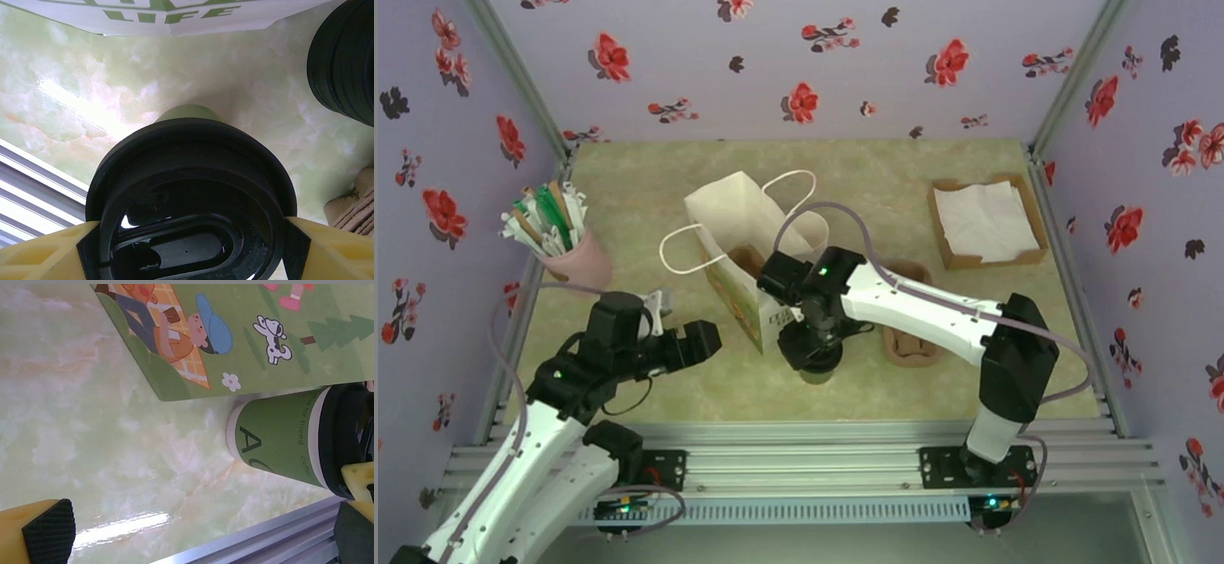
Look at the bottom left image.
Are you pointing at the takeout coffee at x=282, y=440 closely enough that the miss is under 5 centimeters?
No
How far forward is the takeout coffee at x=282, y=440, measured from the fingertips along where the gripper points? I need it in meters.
~0.131 meters
